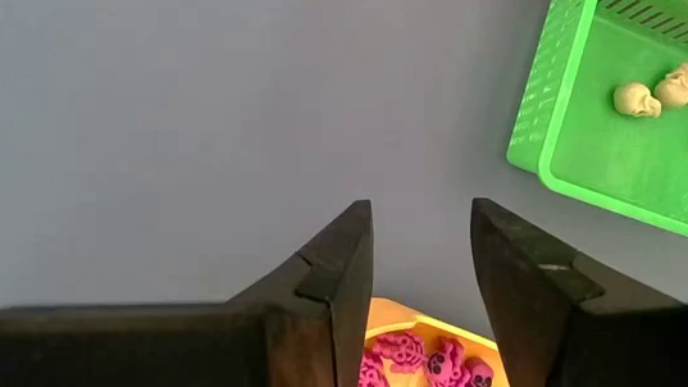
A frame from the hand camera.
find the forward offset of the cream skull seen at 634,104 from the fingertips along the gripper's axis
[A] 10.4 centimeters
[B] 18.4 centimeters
[A] 10.4 centimeters
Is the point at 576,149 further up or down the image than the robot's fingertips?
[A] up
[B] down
[A] up
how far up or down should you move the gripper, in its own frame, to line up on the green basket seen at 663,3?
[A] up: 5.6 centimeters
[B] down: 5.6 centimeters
[A] up: 5.6 centimeters
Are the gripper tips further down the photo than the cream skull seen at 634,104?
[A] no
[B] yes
[B] yes
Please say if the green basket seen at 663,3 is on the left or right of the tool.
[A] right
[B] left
[A] right
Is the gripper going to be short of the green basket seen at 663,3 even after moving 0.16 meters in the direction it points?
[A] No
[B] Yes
[A] No
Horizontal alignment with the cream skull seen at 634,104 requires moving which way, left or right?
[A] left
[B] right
[B] right
